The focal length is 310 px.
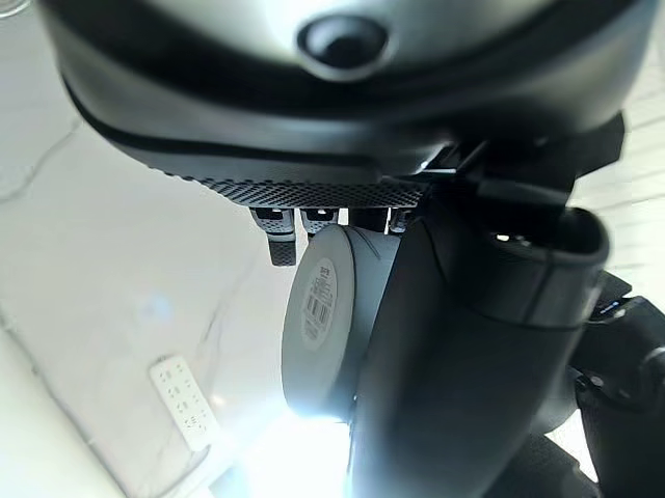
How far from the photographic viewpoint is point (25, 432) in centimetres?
44.8

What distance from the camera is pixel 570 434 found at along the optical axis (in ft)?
0.448

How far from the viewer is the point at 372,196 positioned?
0.305ft

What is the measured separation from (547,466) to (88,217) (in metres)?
0.798

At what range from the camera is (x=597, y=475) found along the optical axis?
0.132 m

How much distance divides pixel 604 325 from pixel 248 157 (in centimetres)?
14.1

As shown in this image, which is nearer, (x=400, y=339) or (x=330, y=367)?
(x=400, y=339)

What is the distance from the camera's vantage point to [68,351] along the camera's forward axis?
0.573m

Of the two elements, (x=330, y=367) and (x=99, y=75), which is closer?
(x=99, y=75)

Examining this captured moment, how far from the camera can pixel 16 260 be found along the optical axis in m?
0.545

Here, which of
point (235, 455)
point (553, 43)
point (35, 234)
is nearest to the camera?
point (553, 43)

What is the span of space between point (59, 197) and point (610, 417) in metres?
0.836

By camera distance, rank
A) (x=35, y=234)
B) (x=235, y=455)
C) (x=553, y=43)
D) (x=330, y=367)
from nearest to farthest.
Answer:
(x=553, y=43) → (x=330, y=367) → (x=35, y=234) → (x=235, y=455)

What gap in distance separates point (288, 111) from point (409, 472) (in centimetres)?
8.3

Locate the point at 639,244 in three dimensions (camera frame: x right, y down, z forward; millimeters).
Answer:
(829, -53, 896)

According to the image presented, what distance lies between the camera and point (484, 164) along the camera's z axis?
2.33 inches

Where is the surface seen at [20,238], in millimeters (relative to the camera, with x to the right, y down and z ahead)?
(-592, -45, 553)

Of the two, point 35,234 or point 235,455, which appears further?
point 235,455

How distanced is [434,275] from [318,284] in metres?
0.059

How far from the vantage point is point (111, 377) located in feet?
1.997

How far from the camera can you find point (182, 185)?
2.449ft

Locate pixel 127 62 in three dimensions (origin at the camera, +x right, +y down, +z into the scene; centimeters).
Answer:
(-3.0, -2.7, 4.2)

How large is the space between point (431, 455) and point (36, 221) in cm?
78.6
